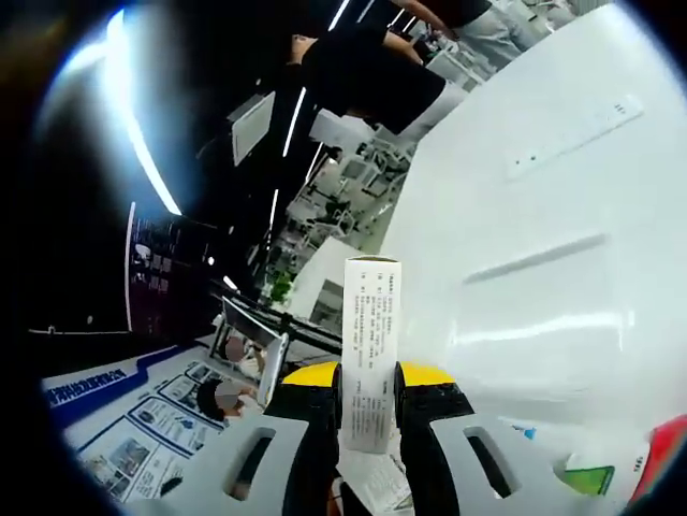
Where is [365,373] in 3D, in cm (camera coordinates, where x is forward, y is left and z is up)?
(10.6, 0.0, -5.7)

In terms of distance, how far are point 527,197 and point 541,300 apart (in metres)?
0.165

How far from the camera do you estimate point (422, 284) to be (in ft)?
1.415

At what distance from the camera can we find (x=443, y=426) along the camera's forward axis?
0.186 ft

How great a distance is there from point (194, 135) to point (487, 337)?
10.712 feet

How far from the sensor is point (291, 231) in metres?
4.870

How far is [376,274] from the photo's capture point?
4.48 inches

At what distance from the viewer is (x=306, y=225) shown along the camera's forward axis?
477.4cm

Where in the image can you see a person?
[376,65]

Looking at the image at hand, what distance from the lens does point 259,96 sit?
8.035ft

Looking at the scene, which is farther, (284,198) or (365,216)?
(284,198)

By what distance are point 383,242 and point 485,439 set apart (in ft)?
2.287

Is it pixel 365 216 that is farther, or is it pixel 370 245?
pixel 365 216

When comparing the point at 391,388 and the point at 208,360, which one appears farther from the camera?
the point at 208,360

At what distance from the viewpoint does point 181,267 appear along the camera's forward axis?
603 millimetres

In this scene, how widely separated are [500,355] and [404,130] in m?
1.049

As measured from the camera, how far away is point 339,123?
3.760m

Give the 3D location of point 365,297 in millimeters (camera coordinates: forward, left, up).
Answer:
(113, 0, -18)
